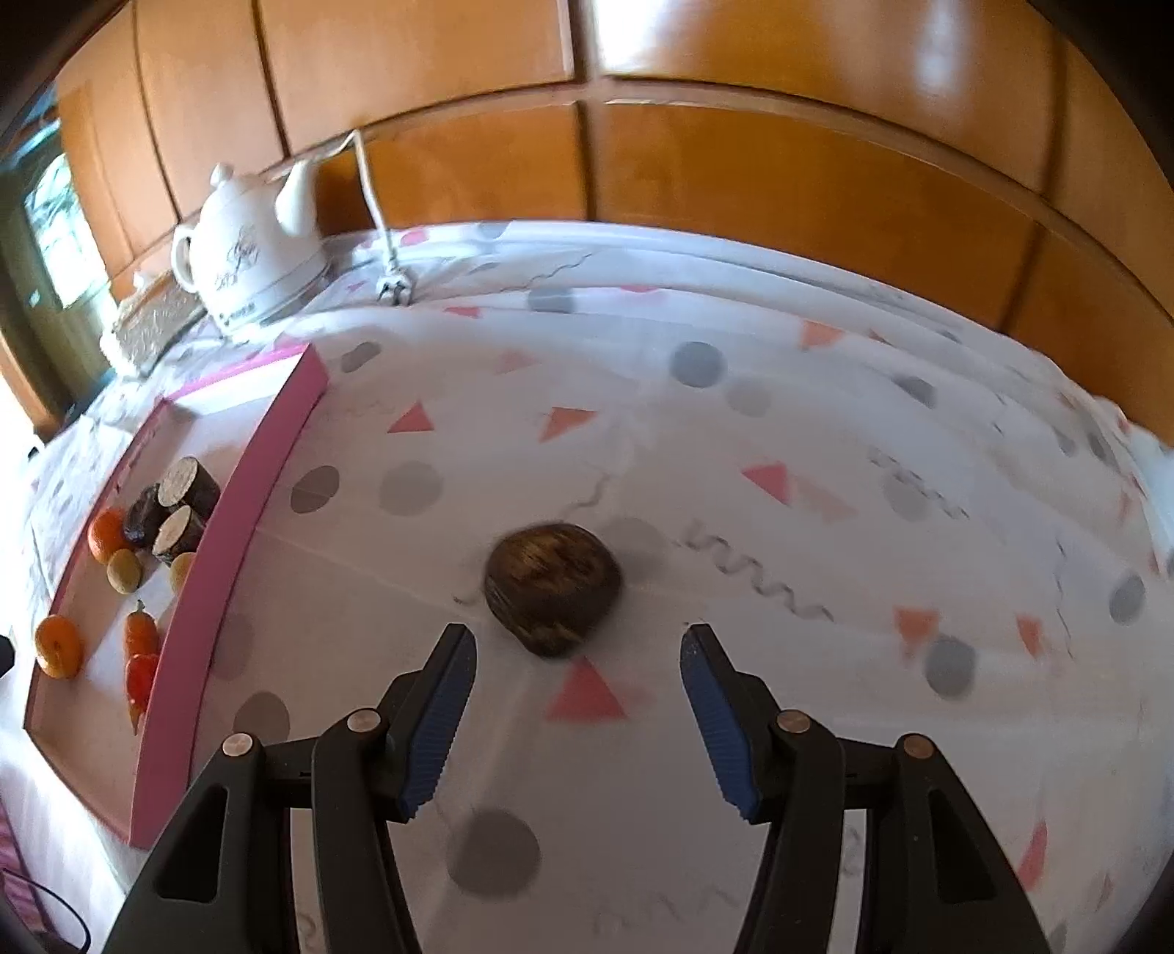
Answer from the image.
For a 2 centimetres opening, is the dark fruit at x=552, y=581 narrow enough? Return a boolean.
Answer:
false
Estimate the true distance between the pink-rimmed tray at x=242, y=419 and the dark fruit at x=552, y=581. Measure in cm.
Answer:
roughly 26.5 centimetres
